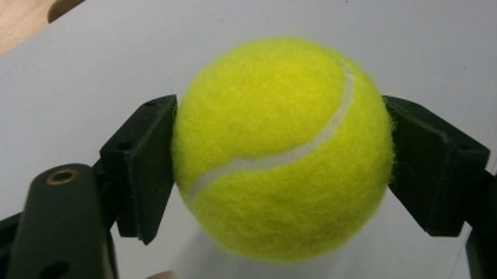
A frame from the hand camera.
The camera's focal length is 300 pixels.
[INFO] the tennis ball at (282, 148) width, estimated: 6.7 centimeters.
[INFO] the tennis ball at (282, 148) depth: 7.7 centimeters.
